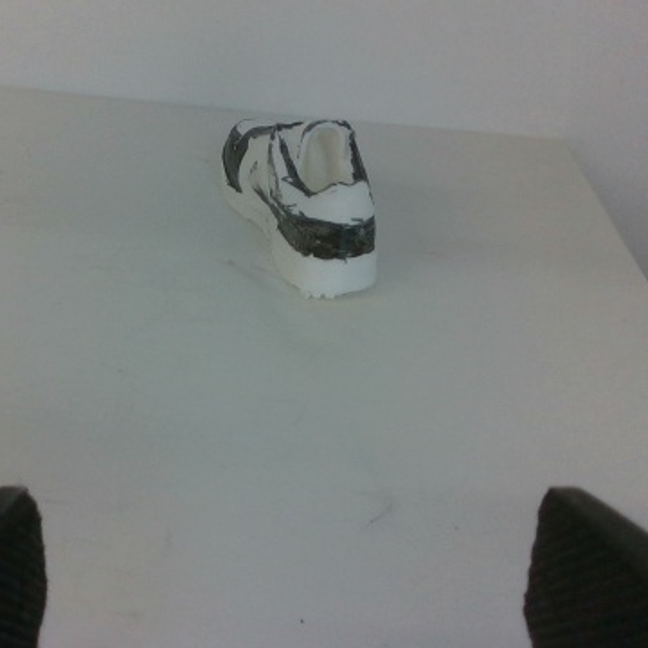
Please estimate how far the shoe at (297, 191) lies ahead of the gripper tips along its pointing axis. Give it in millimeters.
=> Projected onto the approach axis, the distance from the fingertips to the shoe at (297, 191) comes to 291 millimeters.
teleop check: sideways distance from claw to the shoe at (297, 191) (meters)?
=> I need to move sideways to line up with the shoe at (297, 191), and the move is 0.016 meters right.
